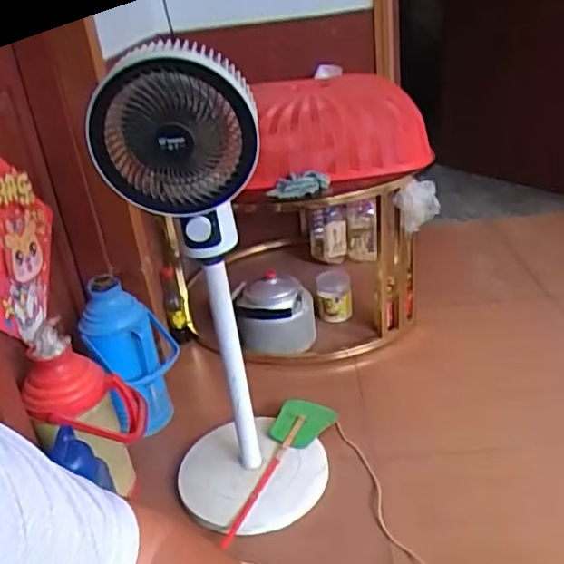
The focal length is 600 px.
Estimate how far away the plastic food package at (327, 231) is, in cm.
192.7
